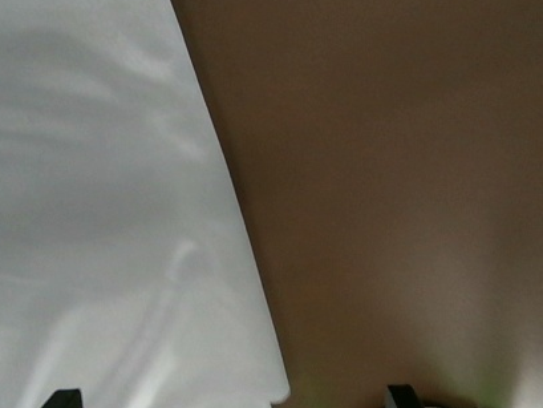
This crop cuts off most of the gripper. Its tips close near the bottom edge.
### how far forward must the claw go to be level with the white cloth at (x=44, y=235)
Roughly 6.9 in.

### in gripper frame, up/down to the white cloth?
Moving 0.8 in up aligns it.

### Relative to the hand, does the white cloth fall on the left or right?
Going by the photo, left.

